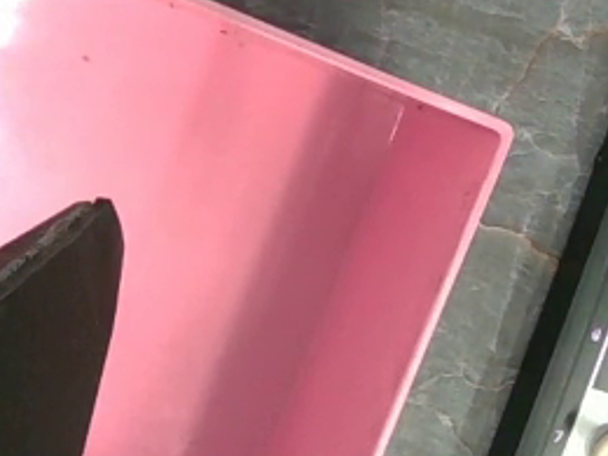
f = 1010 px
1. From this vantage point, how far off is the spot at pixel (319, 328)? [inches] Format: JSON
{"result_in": 11.4}
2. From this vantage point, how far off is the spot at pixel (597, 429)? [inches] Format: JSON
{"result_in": 11.8}
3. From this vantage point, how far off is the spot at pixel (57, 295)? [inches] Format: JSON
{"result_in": 4.8}
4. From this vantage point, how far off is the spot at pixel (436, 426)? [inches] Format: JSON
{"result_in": 12.1}
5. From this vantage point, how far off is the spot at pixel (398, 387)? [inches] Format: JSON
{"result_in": 8.8}
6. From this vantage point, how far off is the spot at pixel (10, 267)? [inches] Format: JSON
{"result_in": 4.5}
